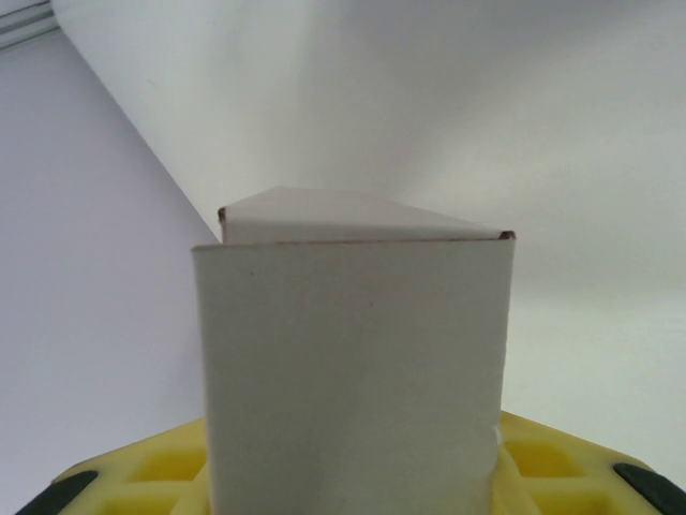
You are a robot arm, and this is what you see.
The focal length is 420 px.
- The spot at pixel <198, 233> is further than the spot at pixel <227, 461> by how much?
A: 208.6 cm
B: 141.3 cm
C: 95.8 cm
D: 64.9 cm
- D
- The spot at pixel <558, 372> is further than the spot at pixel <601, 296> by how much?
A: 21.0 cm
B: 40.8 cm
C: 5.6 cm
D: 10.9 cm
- C
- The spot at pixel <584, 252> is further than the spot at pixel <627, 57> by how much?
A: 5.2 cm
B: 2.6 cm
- A
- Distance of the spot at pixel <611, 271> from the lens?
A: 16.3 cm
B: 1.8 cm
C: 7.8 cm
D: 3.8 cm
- A
